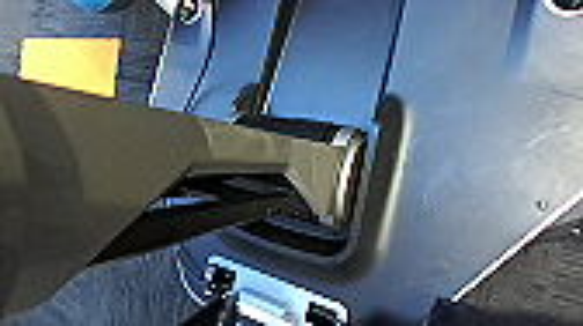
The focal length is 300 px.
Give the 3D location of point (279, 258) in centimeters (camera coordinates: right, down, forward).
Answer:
(-0.6, 13.3, 43.6)

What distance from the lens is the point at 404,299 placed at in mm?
369

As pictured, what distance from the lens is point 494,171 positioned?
0.34 m

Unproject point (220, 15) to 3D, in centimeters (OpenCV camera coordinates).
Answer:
(-11.0, -26.2, 52.7)

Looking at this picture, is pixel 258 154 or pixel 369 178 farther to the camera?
pixel 369 178

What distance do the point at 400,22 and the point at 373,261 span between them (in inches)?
12.47

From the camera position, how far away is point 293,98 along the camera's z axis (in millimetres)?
480

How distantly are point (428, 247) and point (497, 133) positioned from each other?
0.15 m

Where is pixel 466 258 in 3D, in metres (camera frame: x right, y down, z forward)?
(0.211, 0.106, 0.347)

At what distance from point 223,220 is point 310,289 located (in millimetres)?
256

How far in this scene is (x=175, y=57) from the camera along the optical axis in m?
0.56

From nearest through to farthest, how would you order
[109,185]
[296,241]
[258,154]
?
1. [109,185]
2. [258,154]
3. [296,241]

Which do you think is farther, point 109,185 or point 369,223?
point 369,223

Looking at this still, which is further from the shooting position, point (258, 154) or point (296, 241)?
point (296, 241)

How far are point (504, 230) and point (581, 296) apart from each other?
380 mm

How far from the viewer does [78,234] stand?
11.0 centimetres

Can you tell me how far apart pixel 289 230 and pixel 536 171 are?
0.31 m

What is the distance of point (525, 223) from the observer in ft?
1.07

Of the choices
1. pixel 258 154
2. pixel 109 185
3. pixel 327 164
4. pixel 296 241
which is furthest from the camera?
pixel 296 241

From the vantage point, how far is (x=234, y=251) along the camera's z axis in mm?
466

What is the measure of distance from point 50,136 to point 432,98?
0.39 metres

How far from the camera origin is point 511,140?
0.34 metres

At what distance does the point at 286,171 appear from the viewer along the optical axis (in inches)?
10.28
